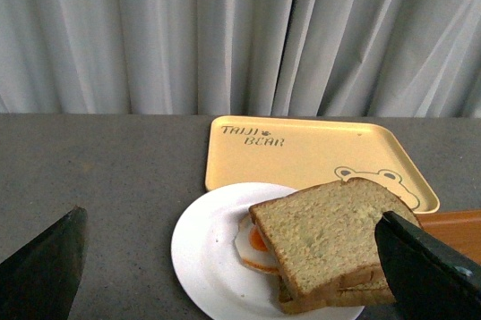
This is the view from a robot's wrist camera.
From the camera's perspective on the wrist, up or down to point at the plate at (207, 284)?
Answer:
Go down.
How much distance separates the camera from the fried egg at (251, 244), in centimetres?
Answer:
Somewhere near 38.4 centimetres.
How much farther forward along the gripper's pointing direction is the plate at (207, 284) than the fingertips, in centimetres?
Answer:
Approximately 15.8 centimetres.
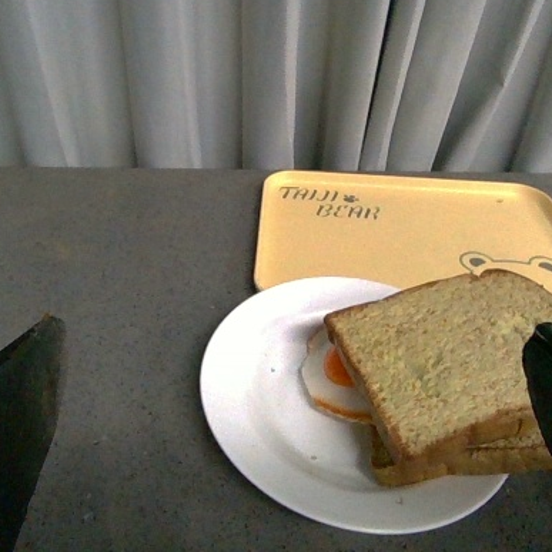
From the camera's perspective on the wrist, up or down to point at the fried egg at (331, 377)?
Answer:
Go down.
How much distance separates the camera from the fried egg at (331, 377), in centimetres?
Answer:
Somewhere near 38.0 centimetres.
